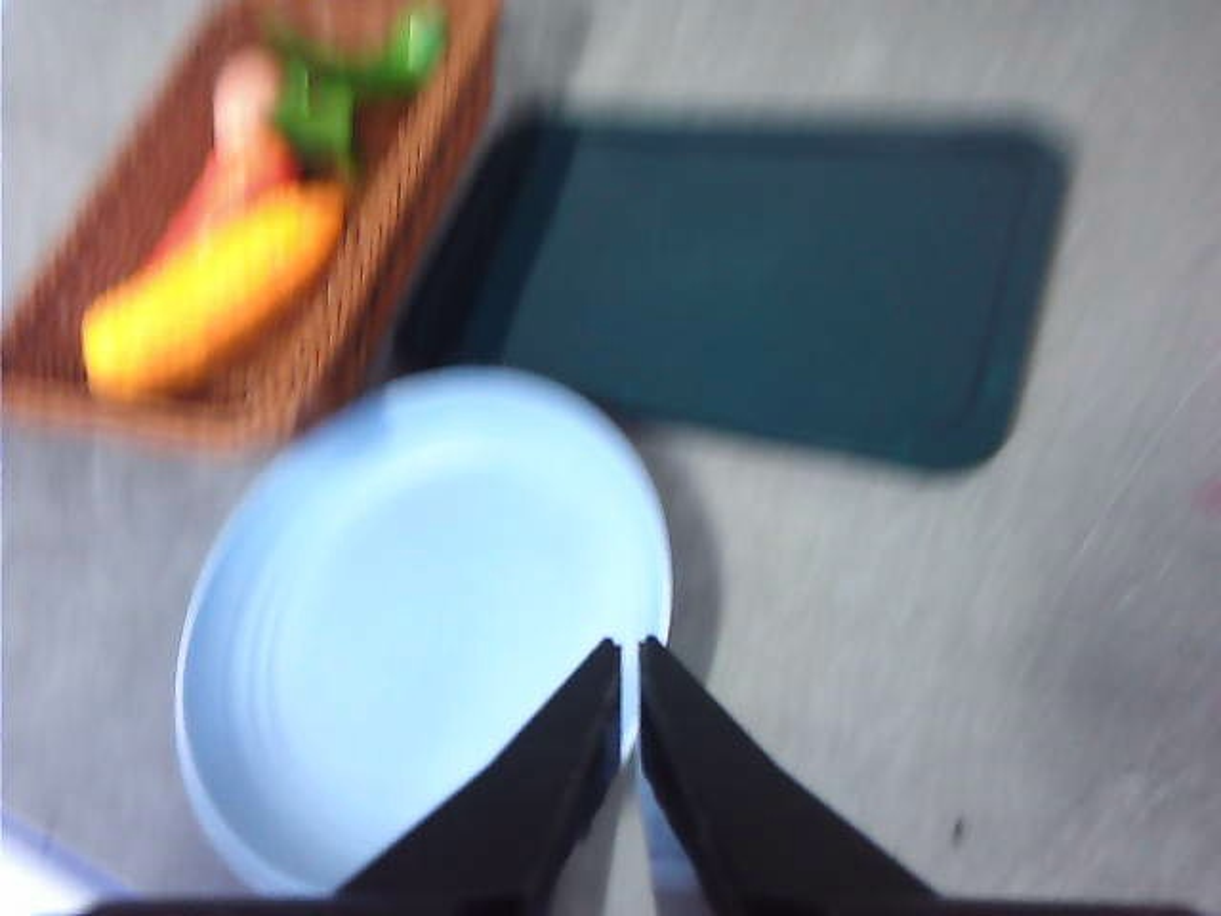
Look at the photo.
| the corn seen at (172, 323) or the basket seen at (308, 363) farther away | the corn |
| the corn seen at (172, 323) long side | 13.7 cm |
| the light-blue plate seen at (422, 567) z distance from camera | 35.0 cm |
